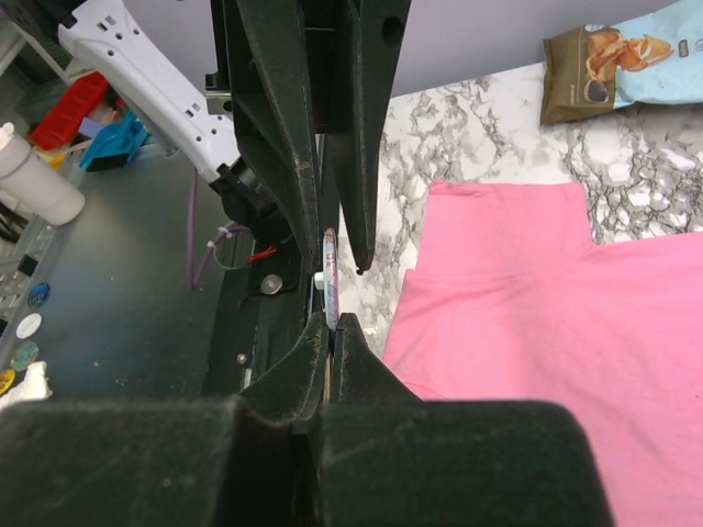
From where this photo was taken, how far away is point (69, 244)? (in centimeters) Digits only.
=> 74.0
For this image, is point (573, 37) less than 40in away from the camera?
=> Yes
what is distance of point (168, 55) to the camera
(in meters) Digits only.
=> 0.696
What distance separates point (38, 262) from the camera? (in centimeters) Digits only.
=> 73.5
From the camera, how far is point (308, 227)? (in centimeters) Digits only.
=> 14.7
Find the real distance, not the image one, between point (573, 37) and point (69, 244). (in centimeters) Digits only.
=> 86.1
